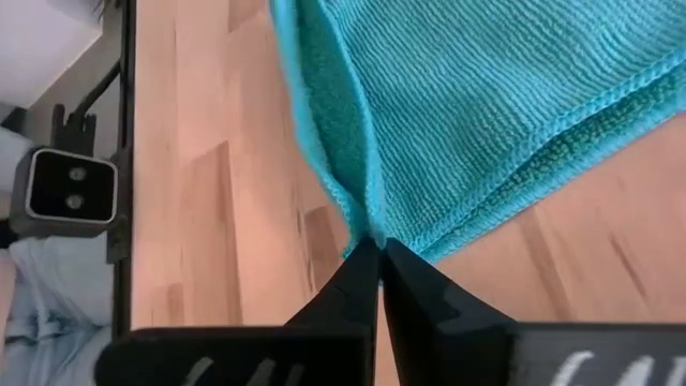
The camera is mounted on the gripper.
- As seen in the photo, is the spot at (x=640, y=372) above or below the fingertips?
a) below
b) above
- a)
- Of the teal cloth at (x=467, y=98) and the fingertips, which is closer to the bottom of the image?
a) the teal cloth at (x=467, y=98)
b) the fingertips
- b)
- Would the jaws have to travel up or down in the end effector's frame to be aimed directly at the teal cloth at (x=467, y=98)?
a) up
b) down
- a)
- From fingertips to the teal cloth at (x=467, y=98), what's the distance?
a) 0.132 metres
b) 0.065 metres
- b)
